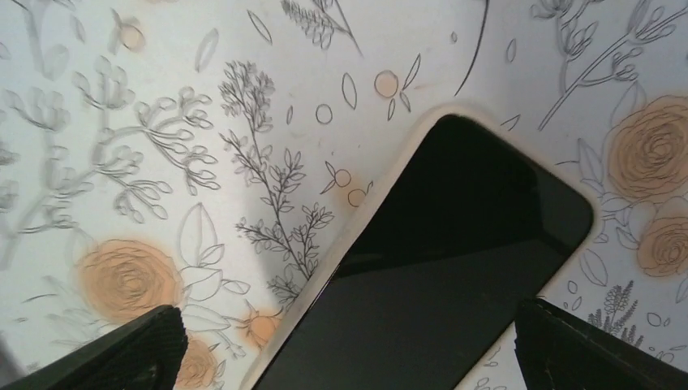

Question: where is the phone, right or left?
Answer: right

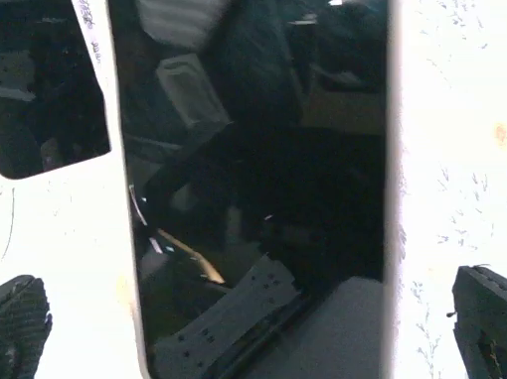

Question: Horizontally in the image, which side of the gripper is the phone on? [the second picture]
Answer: left

